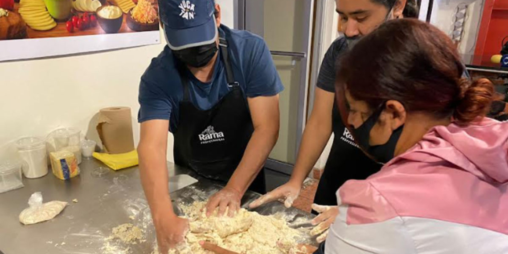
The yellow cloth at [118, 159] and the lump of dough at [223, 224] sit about 75 cm from each other.
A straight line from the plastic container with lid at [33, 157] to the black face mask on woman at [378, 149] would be 141 cm long.
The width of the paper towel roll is 16 cm.
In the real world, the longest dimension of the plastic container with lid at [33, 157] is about 17 cm.
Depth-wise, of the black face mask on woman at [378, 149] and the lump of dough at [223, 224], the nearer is the black face mask on woman.
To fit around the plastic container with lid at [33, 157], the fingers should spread 10 cm.
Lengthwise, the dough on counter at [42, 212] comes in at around 17 cm.
